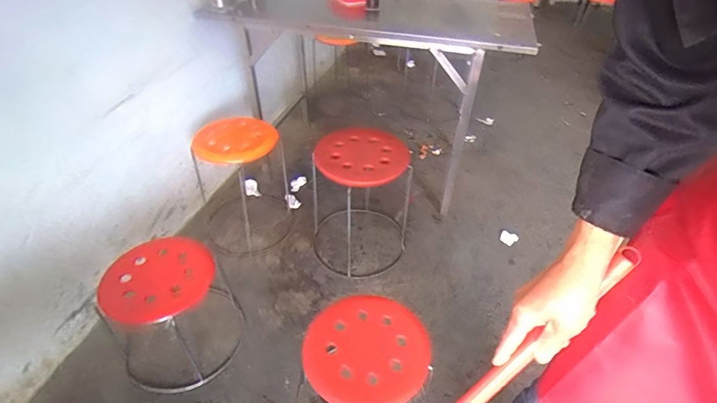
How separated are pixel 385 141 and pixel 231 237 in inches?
27.38

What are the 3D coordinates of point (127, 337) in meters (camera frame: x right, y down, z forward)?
(-0.643, 0.380, 1.107)

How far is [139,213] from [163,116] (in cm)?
35.0

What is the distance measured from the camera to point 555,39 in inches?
93.42

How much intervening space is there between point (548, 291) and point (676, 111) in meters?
0.214

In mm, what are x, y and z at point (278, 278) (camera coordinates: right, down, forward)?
(-270, 259, 1336)

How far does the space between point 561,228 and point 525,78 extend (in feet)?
3.649

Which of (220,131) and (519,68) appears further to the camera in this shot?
(519,68)

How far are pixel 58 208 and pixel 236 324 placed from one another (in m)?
0.571

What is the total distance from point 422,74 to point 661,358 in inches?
82.70

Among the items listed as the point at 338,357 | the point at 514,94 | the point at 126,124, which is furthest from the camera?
the point at 514,94

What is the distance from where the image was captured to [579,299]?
42.6 cm

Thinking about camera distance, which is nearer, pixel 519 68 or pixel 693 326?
pixel 693 326

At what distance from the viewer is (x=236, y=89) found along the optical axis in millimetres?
1829

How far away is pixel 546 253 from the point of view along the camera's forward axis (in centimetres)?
143.7

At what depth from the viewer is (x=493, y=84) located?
224.9 cm

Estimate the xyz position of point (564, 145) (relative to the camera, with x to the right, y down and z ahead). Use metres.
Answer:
(1.056, -0.288, 2.037)

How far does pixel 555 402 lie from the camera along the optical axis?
23.08 inches

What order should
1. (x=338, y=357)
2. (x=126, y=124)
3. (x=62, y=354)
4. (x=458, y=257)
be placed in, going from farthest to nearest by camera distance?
(x=458, y=257), (x=126, y=124), (x=62, y=354), (x=338, y=357)

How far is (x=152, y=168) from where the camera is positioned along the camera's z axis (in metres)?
1.331

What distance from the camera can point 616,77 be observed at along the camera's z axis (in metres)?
0.404

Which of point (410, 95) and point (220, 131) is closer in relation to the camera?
point (220, 131)

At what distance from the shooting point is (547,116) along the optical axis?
215.5 cm
